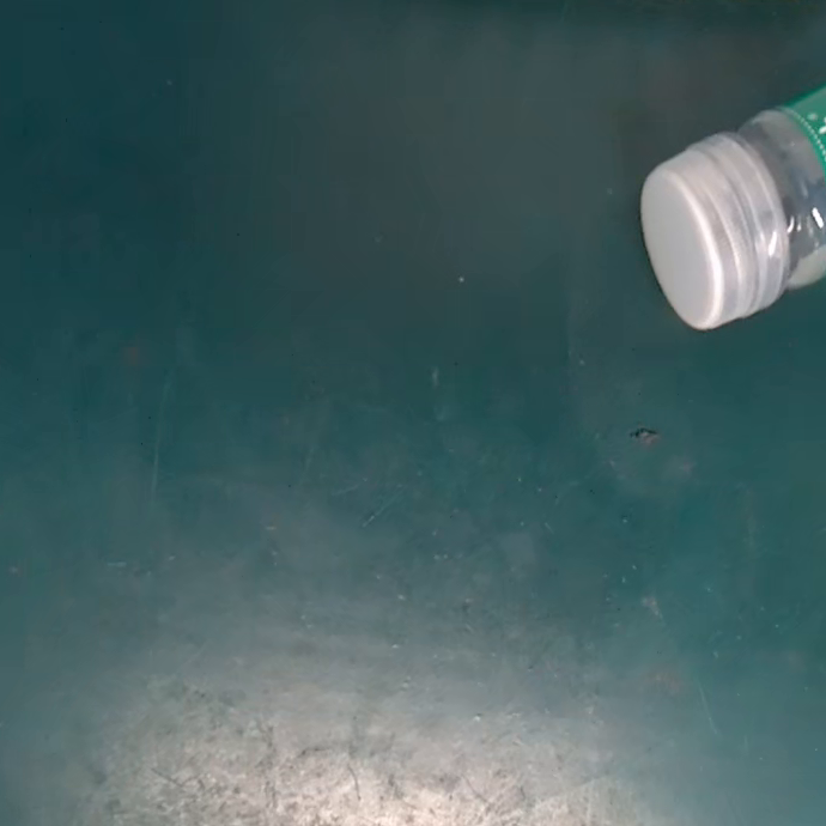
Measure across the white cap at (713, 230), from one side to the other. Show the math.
True span ~ 3.4 cm
Opposite edges: (649, 254), (782, 206)
Span in pixels = sqrt((782 - 649)**2 + (254 - 206)**2) = 141 px
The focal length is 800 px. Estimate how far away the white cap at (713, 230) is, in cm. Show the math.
Distance = focal length * true span / span in pixels = 800 * 3.4 / 141 = 19.3 cm
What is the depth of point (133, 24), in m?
0.180
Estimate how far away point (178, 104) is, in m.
0.184
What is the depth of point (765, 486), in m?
0.241
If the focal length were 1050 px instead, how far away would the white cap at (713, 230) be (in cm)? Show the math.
Distance = focal length * true span / span in pixels = 1050 * 3.4 / 141 = 25.3 cm
